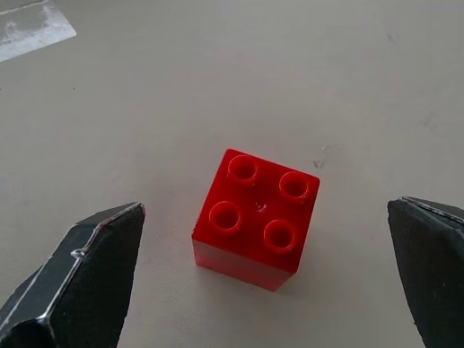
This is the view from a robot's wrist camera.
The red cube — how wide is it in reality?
About 0.031 metres.
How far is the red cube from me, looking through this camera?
0.100 metres or so.
